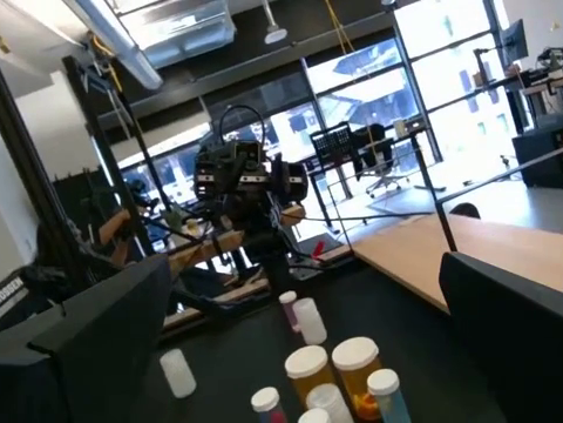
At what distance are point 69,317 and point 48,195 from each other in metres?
0.72

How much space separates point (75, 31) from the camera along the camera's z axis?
3357 mm

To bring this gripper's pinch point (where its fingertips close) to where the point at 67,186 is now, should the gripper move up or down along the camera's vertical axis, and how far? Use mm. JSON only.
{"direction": "up", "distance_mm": 243}

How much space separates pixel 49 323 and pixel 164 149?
12.986ft

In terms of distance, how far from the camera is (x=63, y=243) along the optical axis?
2.245 ft

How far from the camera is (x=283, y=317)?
2.221 feet

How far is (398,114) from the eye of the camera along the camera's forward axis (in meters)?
3.87

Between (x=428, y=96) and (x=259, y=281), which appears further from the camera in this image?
(x=428, y=96)

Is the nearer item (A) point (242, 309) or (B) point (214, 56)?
(A) point (242, 309)

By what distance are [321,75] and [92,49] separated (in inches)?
87.07

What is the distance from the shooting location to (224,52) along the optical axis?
3831mm

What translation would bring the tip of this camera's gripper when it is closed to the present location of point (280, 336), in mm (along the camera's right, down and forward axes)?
(-11, 181, 501)

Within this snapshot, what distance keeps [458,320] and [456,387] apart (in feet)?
1.07

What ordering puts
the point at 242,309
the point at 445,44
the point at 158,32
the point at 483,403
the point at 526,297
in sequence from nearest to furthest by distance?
the point at 526,297 < the point at 483,403 < the point at 242,309 < the point at 158,32 < the point at 445,44

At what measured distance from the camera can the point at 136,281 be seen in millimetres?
87

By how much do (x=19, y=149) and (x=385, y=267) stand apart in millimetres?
651

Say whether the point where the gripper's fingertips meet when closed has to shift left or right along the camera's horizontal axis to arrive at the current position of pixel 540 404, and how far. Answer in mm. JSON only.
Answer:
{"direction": "right", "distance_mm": 41}

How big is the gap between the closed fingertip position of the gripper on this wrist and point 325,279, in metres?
0.68

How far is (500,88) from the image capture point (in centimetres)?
353.1

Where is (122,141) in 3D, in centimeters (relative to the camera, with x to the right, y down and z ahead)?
(-136.3, -59.8, 326.4)

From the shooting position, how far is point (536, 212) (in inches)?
101.74

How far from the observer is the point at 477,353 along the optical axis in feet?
0.30

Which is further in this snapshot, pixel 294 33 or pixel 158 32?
pixel 294 33

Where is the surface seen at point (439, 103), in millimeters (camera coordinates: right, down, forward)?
(1561, -1062, 3774)

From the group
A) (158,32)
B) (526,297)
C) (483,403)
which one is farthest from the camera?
(158,32)

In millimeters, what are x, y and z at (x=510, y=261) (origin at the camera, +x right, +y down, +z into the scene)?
(284, 62, 471)
